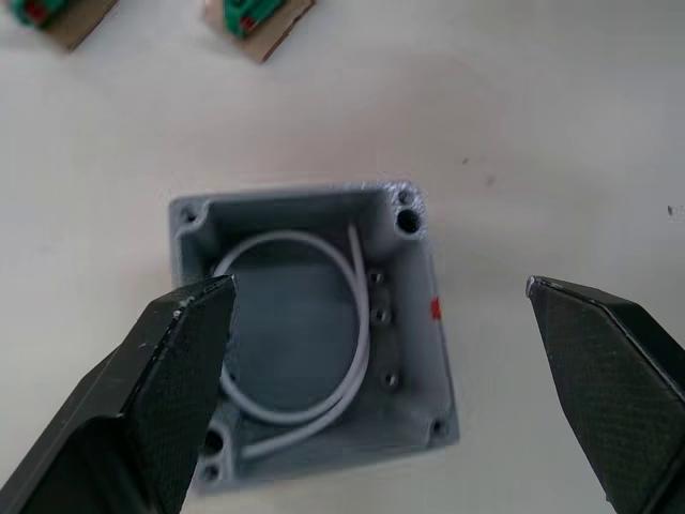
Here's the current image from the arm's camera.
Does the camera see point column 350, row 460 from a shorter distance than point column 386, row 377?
Yes
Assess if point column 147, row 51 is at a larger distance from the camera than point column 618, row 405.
Yes
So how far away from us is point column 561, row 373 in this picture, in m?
0.087
